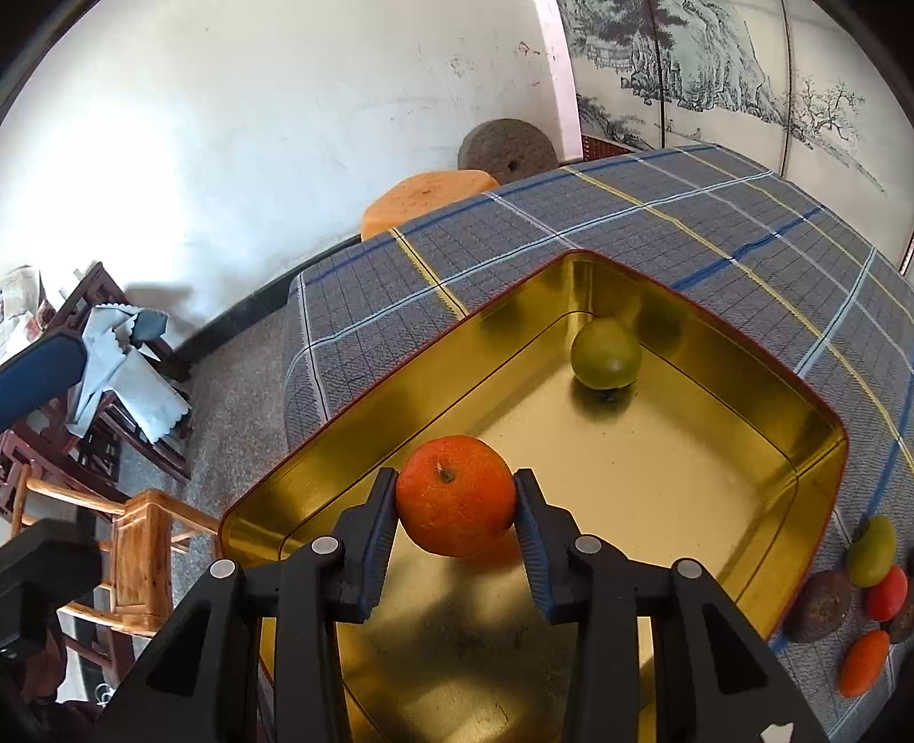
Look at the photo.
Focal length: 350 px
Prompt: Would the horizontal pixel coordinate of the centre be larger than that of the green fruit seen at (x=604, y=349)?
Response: no

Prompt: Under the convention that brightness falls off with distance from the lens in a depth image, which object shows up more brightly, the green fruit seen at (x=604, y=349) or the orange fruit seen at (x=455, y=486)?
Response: the orange fruit

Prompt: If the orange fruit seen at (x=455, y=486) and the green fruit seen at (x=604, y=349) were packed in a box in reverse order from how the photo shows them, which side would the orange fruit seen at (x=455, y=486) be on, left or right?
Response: right

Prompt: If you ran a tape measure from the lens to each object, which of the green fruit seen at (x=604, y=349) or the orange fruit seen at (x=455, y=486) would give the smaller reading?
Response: the orange fruit

